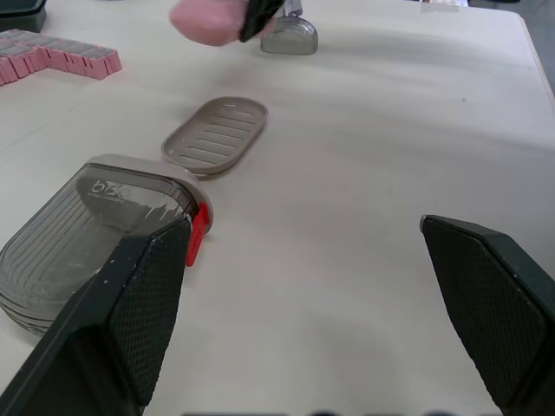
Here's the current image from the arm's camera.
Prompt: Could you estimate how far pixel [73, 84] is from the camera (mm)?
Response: roughly 326 mm

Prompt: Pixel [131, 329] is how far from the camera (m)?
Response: roughly 0.063 m

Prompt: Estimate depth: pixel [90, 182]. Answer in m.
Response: roughly 0.164 m

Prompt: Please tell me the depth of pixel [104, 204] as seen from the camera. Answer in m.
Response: roughly 0.157 m

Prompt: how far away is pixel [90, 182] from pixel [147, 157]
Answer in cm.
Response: roughly 8.0 cm

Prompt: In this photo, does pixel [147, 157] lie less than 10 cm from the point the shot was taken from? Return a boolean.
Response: false

